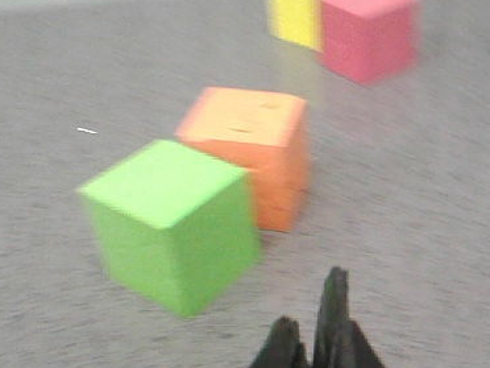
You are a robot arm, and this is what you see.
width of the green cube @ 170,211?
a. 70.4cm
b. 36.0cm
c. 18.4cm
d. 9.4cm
d
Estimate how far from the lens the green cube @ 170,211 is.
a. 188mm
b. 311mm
b
